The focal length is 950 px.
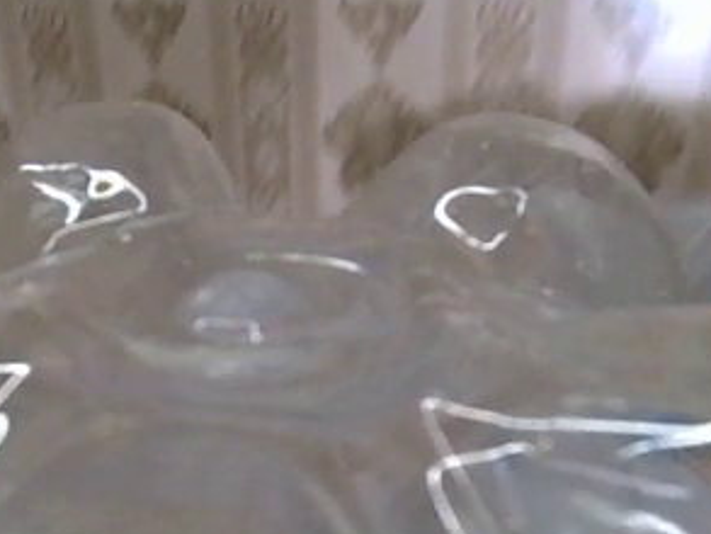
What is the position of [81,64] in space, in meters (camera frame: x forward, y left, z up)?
(0.608, 0.176, 0.130)

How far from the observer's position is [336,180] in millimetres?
612

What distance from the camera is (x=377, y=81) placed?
0.585 metres

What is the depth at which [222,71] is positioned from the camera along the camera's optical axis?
0.597 metres

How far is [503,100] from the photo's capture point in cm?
57.9

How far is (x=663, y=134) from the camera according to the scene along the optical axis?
0.573m

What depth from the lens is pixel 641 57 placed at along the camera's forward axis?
22.01 inches

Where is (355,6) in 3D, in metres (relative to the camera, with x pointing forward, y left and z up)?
(0.572, 0.002, 0.150)

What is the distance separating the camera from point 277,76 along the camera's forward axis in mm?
593

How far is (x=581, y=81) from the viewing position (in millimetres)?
569
